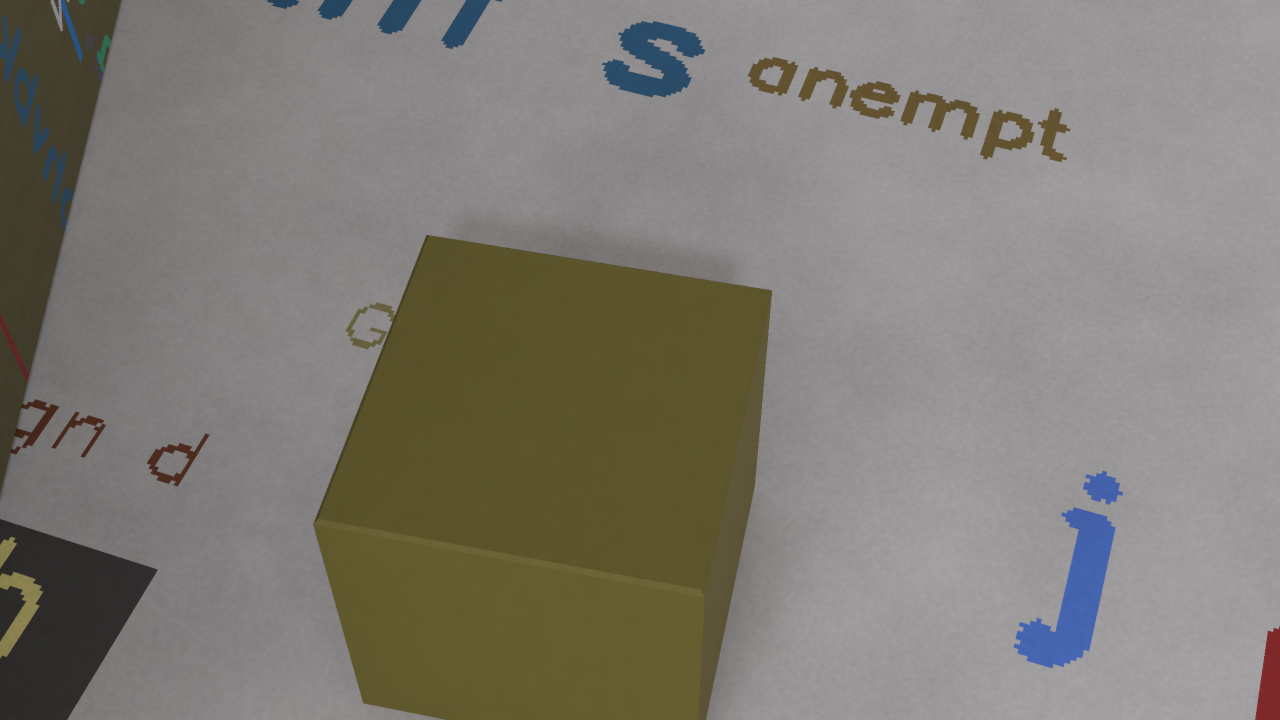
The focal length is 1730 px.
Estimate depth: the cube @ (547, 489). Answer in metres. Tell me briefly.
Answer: The camera is 0.193 metres from the cube @ (547, 489).
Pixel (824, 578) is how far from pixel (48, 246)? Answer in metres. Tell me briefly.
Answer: It comes to 0.129 metres.
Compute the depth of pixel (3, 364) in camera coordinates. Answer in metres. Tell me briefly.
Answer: The camera is 0.246 metres from pixel (3, 364).
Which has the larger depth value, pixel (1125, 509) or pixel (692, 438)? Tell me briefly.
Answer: Pixel (1125, 509) lies farther out.
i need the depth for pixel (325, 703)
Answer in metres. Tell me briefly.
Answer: Roughly 0.225 metres.
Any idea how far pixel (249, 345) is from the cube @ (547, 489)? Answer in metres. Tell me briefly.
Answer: Somewhere around 0.086 metres.
